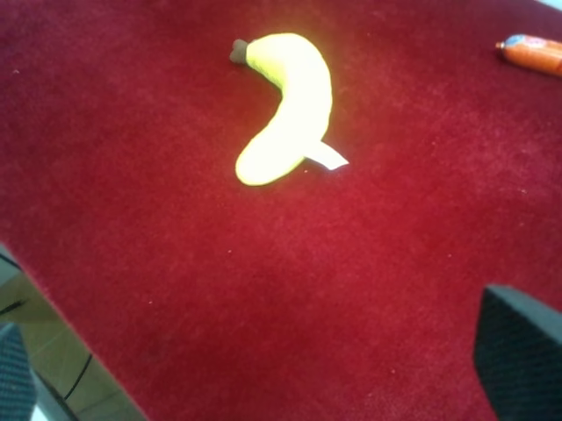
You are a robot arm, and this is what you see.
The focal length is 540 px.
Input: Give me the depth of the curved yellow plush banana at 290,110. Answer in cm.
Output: Around 46.4 cm.
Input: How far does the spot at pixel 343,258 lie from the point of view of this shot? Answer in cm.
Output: Depth: 41.6 cm.
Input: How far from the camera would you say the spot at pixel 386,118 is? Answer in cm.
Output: About 50.3 cm from the camera.
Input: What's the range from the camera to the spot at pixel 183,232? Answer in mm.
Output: Roughly 433 mm from the viewpoint.
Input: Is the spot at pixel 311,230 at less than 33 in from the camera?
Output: Yes.
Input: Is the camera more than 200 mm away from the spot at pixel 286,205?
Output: Yes.
